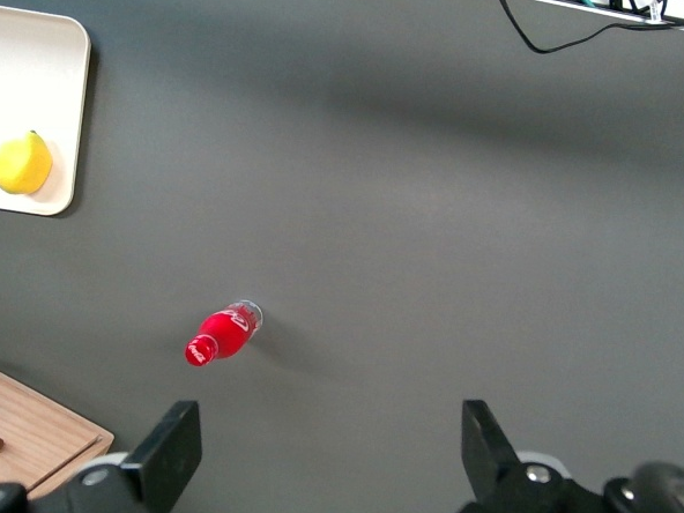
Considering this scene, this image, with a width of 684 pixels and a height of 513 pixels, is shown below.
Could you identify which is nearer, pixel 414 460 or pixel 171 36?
pixel 171 36

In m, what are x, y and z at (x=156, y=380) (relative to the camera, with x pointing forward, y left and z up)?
(0.684, 0.270, -0.182)

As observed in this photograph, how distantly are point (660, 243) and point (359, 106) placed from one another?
0.453 m

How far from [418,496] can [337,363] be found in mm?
239

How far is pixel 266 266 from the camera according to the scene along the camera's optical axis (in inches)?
25.70

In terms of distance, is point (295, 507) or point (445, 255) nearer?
point (445, 255)

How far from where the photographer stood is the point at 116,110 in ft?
2.096

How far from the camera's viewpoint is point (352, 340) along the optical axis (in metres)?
0.657

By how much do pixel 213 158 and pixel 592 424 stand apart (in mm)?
661

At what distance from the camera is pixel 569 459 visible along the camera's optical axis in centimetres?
68.1

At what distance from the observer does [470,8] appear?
0.597 metres

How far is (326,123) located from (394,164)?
10.9 centimetres

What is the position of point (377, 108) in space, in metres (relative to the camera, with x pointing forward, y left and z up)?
(0.621, -0.048, 0.202)

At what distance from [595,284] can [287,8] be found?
562 millimetres

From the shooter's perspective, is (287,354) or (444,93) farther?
(287,354)

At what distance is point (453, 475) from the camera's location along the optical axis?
2.250 ft

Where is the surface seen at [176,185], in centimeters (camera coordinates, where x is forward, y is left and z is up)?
(64.5, 23.0, 9.9)

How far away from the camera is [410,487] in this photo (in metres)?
0.687

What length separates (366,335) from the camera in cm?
65.6

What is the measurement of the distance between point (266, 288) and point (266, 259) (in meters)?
0.042

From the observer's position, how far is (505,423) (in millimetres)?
678
